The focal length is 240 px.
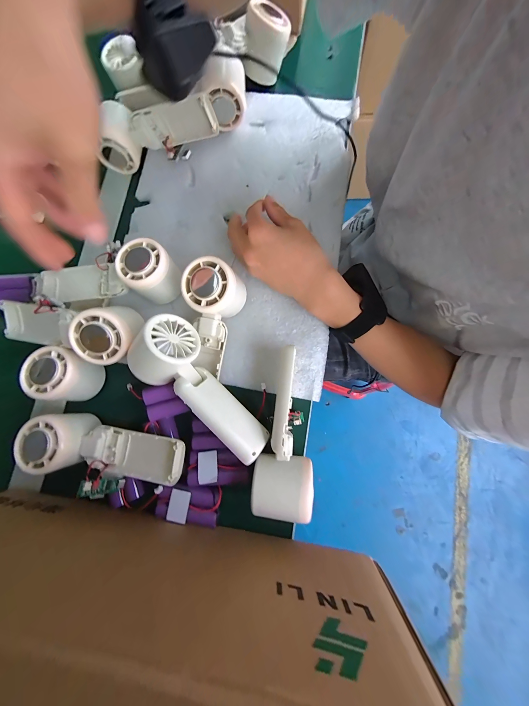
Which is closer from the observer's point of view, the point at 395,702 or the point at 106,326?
the point at 395,702

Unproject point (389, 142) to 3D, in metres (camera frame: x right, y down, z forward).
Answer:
(0.140, -0.236, 0.267)

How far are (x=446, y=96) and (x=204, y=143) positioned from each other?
278 mm

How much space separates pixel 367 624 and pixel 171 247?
40.0cm

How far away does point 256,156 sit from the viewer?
1.074 feet

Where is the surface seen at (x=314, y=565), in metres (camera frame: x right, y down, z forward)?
(0.044, 0.186, 0.209)

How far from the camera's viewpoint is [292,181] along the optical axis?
31.2 cm

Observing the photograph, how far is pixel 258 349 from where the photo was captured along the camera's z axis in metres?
0.281

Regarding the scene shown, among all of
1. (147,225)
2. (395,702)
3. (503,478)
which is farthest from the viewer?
(503,478)

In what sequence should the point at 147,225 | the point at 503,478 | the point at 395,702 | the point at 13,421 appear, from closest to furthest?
1. the point at 395,702
2. the point at 147,225
3. the point at 13,421
4. the point at 503,478

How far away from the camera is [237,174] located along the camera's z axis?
0.325 metres

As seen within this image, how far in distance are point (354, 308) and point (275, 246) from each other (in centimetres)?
10.3

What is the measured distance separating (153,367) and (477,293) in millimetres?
287

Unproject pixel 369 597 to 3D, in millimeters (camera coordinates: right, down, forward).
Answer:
(79, 185, 180)

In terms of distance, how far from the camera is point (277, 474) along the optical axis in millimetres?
224

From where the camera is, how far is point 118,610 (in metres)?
0.171

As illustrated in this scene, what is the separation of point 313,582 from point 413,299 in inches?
11.70

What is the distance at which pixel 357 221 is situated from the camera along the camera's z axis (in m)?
0.394

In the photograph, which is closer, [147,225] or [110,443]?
[110,443]

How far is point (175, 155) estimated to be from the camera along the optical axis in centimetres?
32.3

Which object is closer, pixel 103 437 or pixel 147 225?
pixel 103 437

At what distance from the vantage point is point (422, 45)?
184mm

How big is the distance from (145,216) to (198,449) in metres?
0.306
